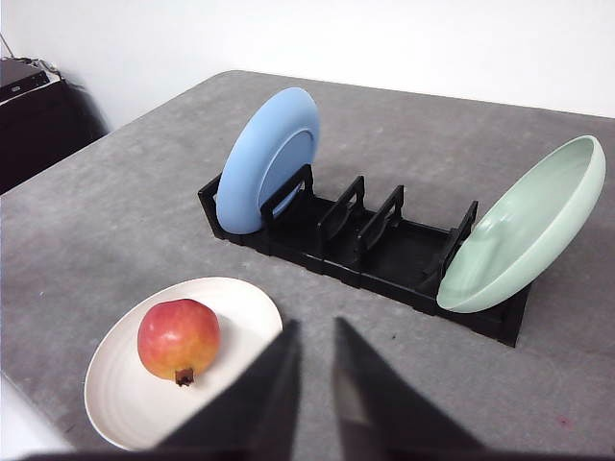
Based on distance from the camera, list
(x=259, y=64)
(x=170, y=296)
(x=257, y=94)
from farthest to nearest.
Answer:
1. (x=259, y=64)
2. (x=257, y=94)
3. (x=170, y=296)

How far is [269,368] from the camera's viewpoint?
9.4cm

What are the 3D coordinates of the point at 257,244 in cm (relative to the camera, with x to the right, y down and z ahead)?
(-7.7, 2.0, 57.1)

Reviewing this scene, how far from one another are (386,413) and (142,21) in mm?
1371

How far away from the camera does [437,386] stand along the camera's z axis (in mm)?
401

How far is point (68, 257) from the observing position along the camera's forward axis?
2.056 feet

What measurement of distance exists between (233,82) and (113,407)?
822 mm

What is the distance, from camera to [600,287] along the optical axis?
1.494 feet

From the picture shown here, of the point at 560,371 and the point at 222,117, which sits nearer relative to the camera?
the point at 560,371

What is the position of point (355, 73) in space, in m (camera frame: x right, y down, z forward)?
(0.083, -0.329, 0.919)

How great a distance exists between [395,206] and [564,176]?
18.8cm

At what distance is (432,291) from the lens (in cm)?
45.5

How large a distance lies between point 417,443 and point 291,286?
457mm

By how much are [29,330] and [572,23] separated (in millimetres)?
854

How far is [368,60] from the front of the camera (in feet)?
2.897

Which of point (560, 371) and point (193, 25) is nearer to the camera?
point (560, 371)

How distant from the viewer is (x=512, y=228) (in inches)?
18.09

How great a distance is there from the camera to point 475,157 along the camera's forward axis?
2.174ft

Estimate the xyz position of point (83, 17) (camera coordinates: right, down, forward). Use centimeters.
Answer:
(-72.6, -66.1, 135.9)

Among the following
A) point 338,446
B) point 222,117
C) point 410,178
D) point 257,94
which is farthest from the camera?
point 257,94

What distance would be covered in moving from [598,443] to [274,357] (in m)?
0.367

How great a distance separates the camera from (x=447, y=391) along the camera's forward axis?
1.300 feet
